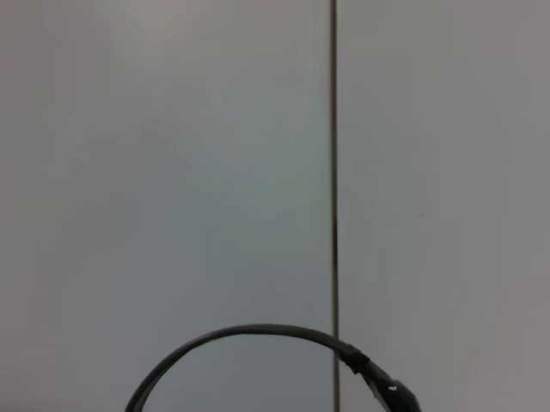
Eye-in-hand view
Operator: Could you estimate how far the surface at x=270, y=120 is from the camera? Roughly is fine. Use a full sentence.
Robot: The camera sees the surface at x=270, y=120 at a depth of 20 inches.
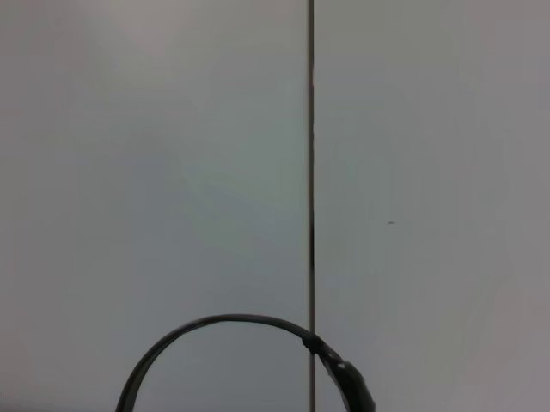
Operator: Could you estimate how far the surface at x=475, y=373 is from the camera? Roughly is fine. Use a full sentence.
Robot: The camera sees the surface at x=475, y=373 at a depth of 19 inches.
